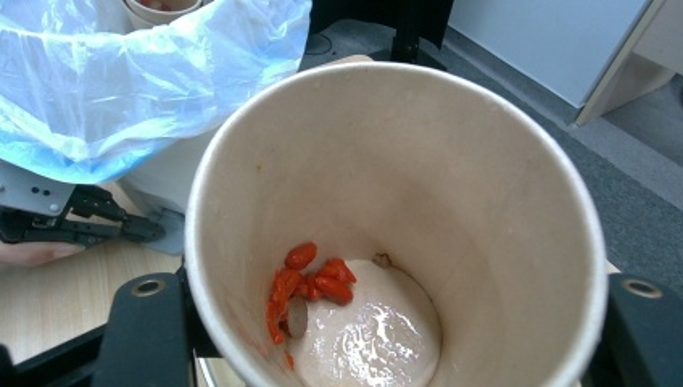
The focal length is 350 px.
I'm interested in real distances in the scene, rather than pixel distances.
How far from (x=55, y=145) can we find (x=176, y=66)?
10.5cm

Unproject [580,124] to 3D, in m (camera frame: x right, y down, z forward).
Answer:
(0.987, -0.281, 1.429)

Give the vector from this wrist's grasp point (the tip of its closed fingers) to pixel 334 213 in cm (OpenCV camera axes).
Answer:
(-1.1, 0.2, 3.0)

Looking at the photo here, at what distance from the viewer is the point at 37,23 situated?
0.939 feet

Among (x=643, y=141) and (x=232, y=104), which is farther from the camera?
(x=643, y=141)

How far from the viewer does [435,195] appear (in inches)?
4.71

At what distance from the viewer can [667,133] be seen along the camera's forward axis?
1400 millimetres

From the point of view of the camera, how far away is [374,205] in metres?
0.142

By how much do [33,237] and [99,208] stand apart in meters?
0.057

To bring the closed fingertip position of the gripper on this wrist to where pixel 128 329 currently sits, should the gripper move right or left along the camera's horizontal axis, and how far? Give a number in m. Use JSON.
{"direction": "left", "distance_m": 0.045}

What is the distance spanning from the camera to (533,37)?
143.6 centimetres

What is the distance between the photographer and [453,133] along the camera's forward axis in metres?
0.096

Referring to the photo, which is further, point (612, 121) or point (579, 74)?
point (612, 121)

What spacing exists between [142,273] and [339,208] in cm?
32.9

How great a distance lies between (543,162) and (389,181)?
0.057 meters

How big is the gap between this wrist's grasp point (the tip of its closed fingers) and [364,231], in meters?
0.046

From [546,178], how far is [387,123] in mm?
45

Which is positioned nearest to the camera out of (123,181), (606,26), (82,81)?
(82,81)

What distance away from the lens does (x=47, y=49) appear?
0.706 ft

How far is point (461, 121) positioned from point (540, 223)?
0.106 feet

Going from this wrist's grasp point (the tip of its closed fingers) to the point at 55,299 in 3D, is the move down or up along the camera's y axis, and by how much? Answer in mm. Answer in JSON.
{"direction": "down", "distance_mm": 103}

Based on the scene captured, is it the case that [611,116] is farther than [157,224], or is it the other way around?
[611,116]

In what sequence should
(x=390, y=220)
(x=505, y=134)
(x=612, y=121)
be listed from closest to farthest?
(x=505, y=134), (x=390, y=220), (x=612, y=121)

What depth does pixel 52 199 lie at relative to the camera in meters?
0.270

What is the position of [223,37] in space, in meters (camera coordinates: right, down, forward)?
(-0.084, -0.111, 0.249)

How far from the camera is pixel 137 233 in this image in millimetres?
367

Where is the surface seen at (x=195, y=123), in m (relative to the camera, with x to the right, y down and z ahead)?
(-0.100, -0.048, 0.241)
